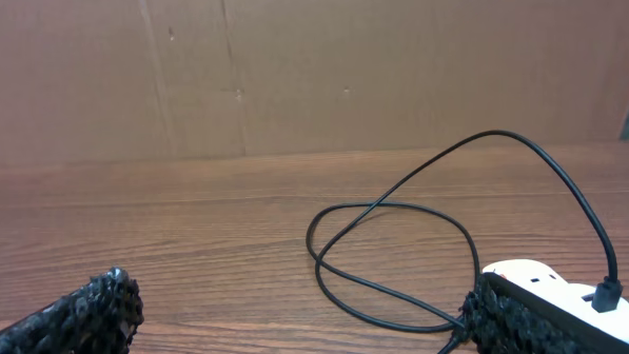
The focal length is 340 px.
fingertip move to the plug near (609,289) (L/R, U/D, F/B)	7.5 inches right, 3.6 inches down, 3.7 inches forward
